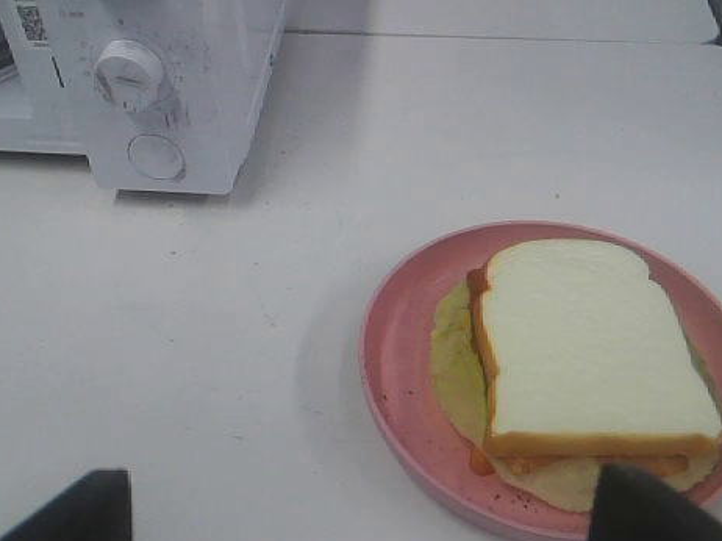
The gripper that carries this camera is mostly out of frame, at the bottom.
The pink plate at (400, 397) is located 30.8 centimeters from the end effector's fingertips.
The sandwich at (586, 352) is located 29.4 centimeters from the end effector's fingertips.
